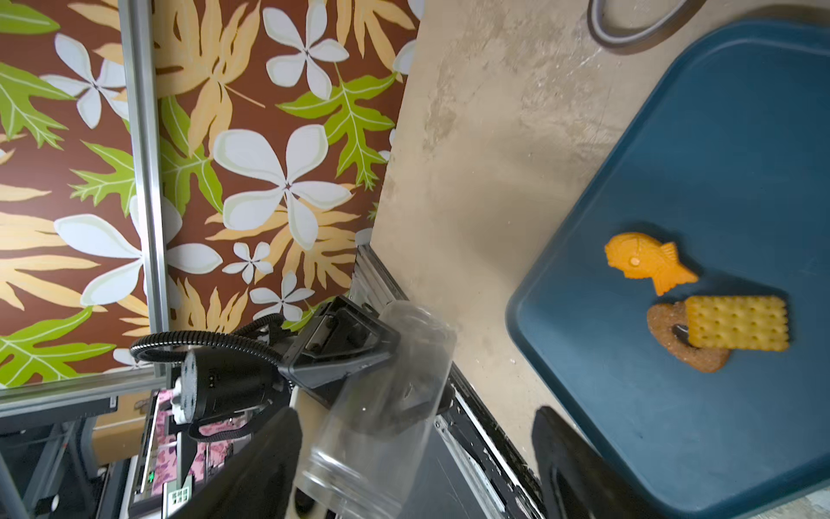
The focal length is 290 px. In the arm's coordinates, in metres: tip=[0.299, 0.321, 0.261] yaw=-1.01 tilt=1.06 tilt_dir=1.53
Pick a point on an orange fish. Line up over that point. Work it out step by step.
Orange fish: at (635, 253)
Spot straight below the gripper: (666, 339)
Error right in the picture ≈ -0.017 m
Error up in the picture ≈ 0.064 m
Picture right, in the arm's axes = (cos(yaw), sin(yaw)) = (cos(-1.01), sin(-1.01)) = (0.532, -0.847)
Picture up, in the arm's axes = (-sin(yaw), cos(yaw)) = (0.847, 0.532)
Move = error right · picture right + error up · picture up = -0.017 · (0.532, -0.847) + 0.064 · (0.847, 0.532) = (0.045, 0.048) m
New position = tip + move = (0.299, 0.321) + (0.045, 0.048) = (0.344, 0.369) m
Distance to move = √(0.045² + 0.048²) = 0.066 m
Already lined up (within 0.02 m)? 0.066 ≥ 0.02, so no
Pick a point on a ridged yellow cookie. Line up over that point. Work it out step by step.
Ridged yellow cookie: at (733, 323)
Spot straight below the gripper: (666, 339)
Error right in the picture ≈ 0.037 m
Error up in the picture ≈ 0.017 m
Picture right, in the arm's axes = (cos(yaw), sin(yaw)) = (cos(-1.01), sin(-1.01)) = (0.532, -0.847)
Picture up, in the arm's axes = (-sin(yaw), cos(yaw)) = (0.847, 0.532)
Move = error right · picture right + error up · picture up = 0.037 · (0.532, -0.847) + 0.017 · (0.847, 0.532) = (0.034, -0.022) m
New position = tip + move = (0.299, 0.321) + (0.034, -0.022) = (0.333, 0.299) m
Distance to move = √(0.034² + (-0.022)²) = 0.040 m
Already lined up (within 0.02 m)? 0.040 ≥ 0.02, so no
